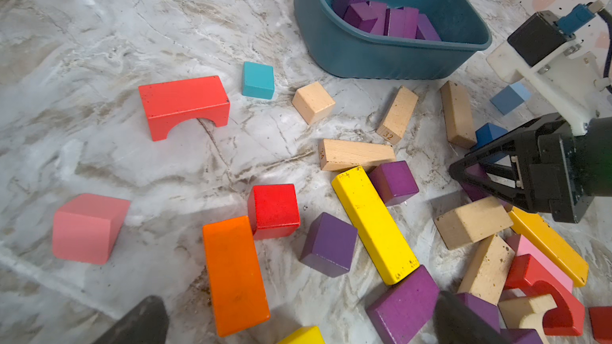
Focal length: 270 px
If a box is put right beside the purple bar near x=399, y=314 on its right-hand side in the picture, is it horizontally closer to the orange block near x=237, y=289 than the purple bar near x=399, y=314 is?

No.

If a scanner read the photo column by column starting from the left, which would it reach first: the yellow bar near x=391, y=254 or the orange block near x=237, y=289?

The orange block.

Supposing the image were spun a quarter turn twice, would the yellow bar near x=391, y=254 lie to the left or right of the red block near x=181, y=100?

Left.

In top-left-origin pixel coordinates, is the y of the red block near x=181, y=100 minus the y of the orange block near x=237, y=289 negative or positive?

Negative.

